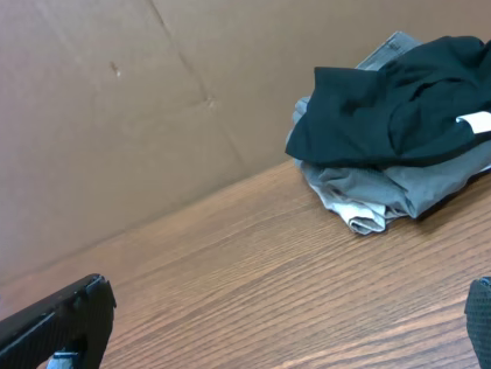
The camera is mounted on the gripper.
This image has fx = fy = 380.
the black garment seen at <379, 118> lateral offset from jaws - right: 9.1 centimeters
fingertips to the black garment along approach axis - 30.0 centimeters
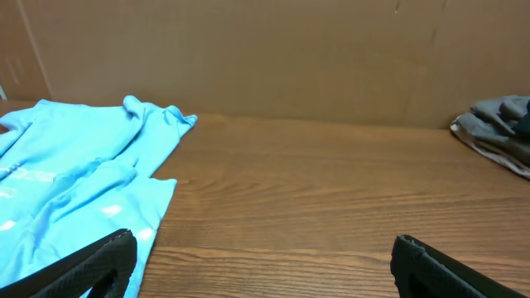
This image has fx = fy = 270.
the fabric seen at <84, 152> lateral offset from jaws - left: 27.8 centimeters
fingertips to the fabric seen at <84, 152> along approach axis - 29.2 centimeters
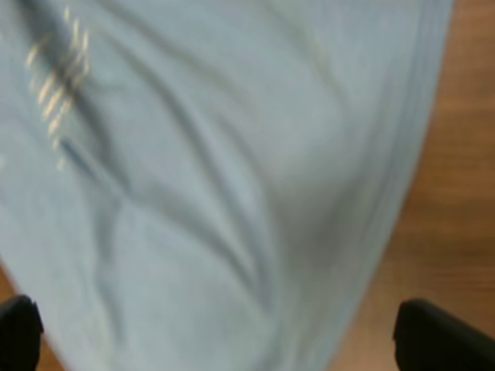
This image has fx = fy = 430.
the fabric seen at <183, 172> lateral offset from jaws - left: 2.3 centimeters
fingertips to the fabric seen at <183, 172> along approach axis - 19.0 centimeters
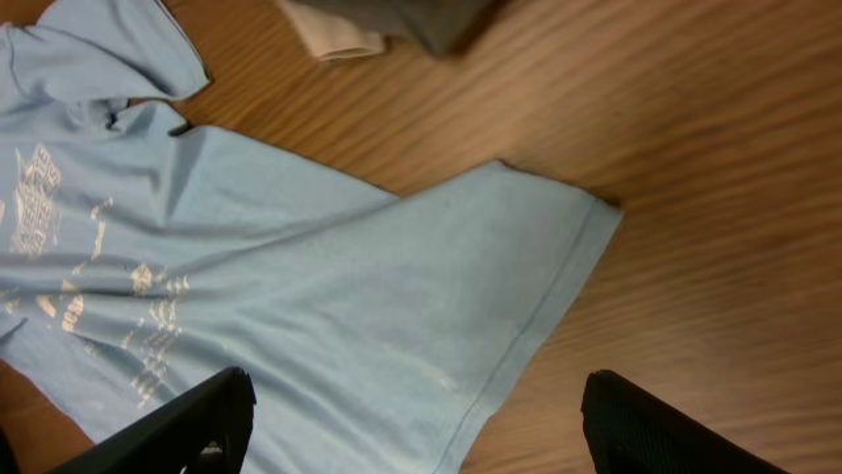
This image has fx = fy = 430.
the fabric seen at <203, 256> lateral offset from jaws - left: 16.9 centimeters
fingertips to the fabric seen at <203, 256> along approach axis - 22.3 centimeters
